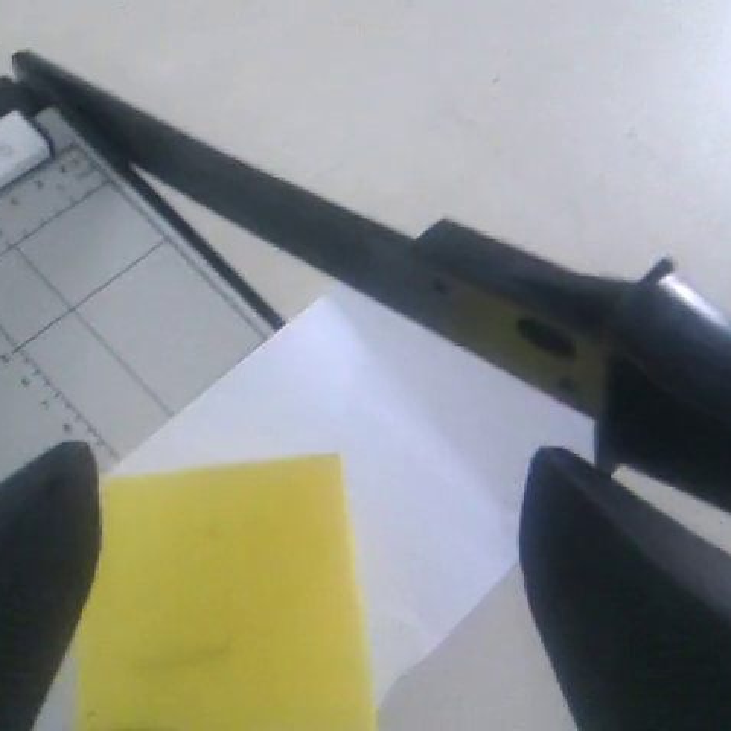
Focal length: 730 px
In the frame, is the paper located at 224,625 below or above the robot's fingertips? Below
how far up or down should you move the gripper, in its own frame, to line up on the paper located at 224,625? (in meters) Down: 0.042 meters
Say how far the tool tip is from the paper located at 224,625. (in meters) About 0.051 meters
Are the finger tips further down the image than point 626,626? No
